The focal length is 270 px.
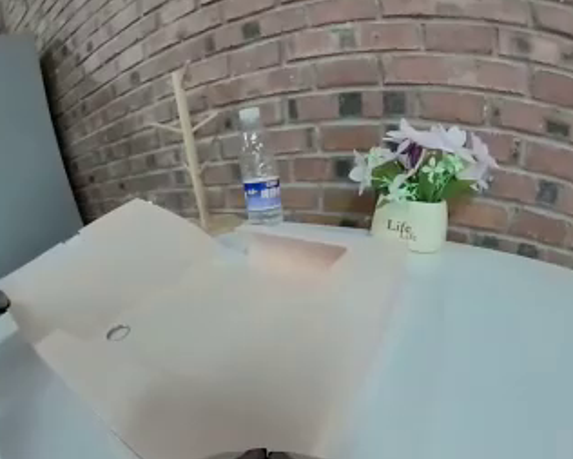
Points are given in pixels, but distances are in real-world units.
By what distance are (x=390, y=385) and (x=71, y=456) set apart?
0.28 metres

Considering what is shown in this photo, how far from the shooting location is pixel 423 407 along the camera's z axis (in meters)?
0.17

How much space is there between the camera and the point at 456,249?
1.467 feet

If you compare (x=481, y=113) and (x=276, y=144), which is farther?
(x=276, y=144)

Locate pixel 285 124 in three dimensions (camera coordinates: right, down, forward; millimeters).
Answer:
(0, -216, 575)

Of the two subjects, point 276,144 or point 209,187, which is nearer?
point 276,144

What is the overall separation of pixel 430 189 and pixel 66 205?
1.12 metres

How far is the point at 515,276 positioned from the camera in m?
0.36

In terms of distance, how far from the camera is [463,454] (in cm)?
12.9

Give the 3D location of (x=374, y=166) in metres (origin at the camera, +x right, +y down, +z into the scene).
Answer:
(0.131, -0.098, 0.419)

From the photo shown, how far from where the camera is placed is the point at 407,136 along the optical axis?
389mm

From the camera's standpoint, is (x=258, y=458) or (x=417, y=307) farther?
(x=417, y=307)

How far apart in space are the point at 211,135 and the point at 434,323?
1.996 ft

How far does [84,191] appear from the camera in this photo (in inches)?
38.42

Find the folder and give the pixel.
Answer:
(213, 340)

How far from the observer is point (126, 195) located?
867 mm

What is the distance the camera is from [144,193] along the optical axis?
0.82m
